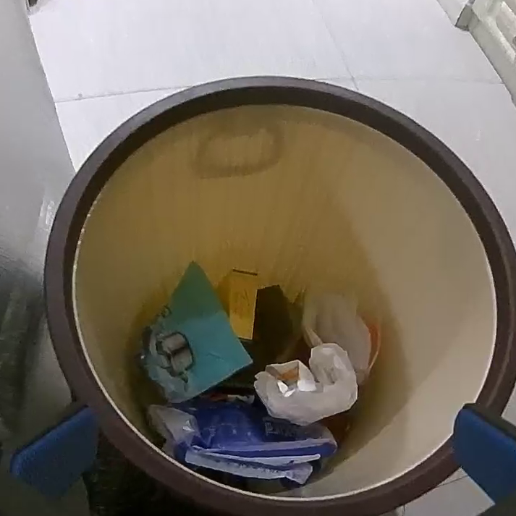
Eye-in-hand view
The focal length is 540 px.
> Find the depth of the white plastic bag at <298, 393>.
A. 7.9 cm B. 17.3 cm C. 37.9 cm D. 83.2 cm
C. 37.9 cm
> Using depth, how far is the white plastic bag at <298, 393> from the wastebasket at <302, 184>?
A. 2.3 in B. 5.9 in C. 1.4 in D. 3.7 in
B. 5.9 in
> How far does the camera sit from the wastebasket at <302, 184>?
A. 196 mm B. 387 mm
B. 387 mm
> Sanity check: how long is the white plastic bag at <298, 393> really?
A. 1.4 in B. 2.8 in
B. 2.8 in
